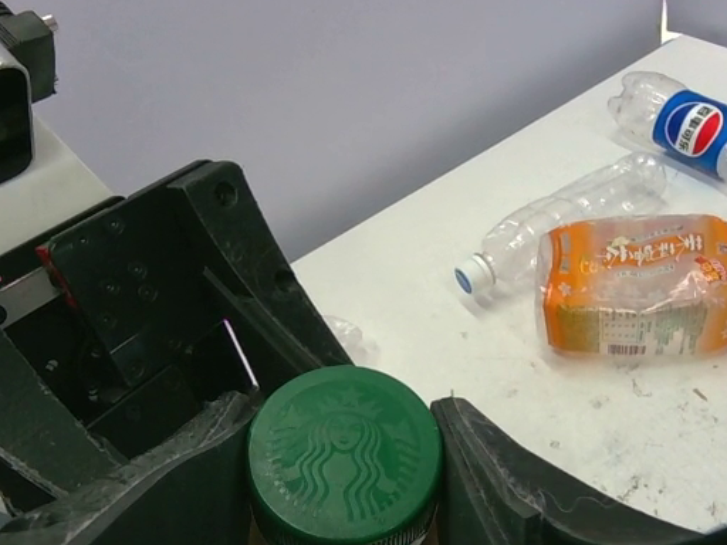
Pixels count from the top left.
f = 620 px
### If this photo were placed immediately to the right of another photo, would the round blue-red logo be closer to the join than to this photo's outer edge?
no

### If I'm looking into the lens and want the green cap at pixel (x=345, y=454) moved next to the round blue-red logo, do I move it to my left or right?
left

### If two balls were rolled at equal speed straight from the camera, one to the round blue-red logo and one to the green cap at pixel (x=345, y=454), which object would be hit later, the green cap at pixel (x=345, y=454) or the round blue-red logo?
the round blue-red logo

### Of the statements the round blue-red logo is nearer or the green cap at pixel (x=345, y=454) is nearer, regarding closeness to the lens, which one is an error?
the round blue-red logo is nearer

